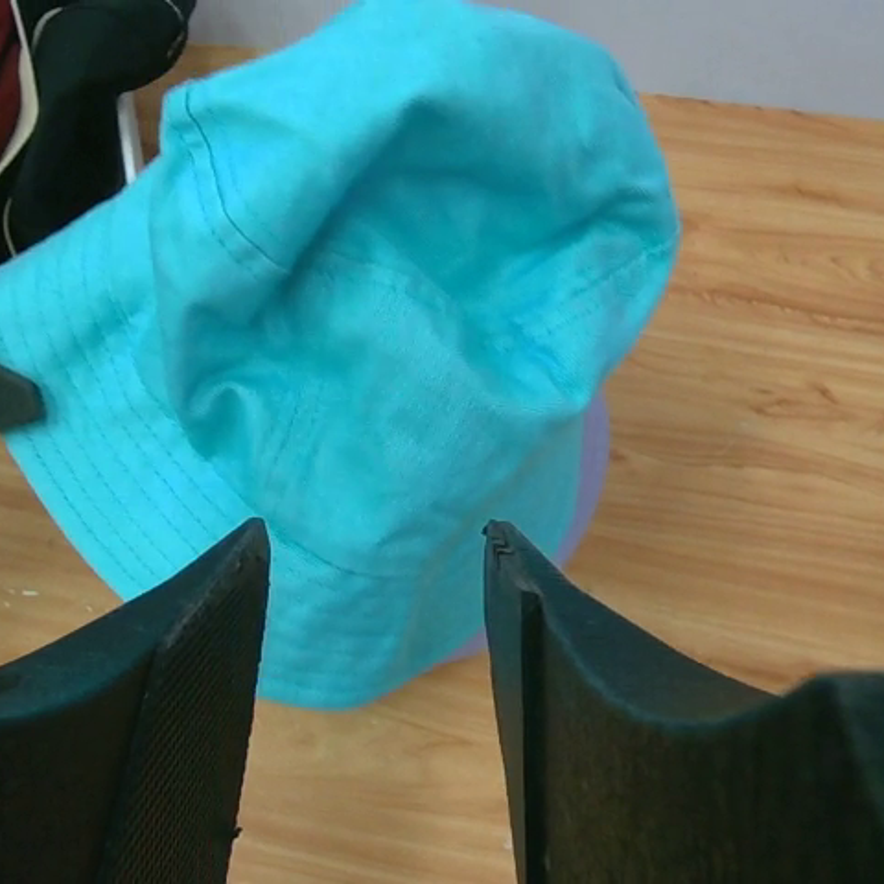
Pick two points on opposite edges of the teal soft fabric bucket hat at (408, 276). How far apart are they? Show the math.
True span ≈ 20.1 cm
Opposite edges: (105, 580), (617, 68)
Span in pixels = sqrt((617 - 105)^2 + (580 - 68)^2) = 724 px
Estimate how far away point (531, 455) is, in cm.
21.6
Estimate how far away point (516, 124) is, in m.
0.182
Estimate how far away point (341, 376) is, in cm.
20.1
